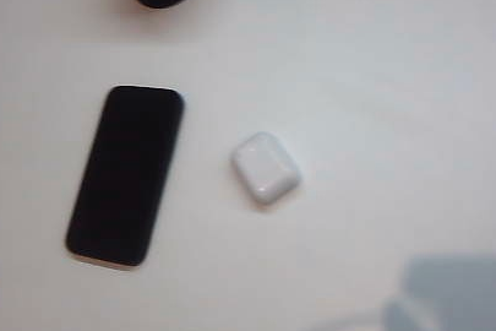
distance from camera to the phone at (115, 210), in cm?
48.9 centimetres, roughly.
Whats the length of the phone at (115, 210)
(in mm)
163 millimetres or so.
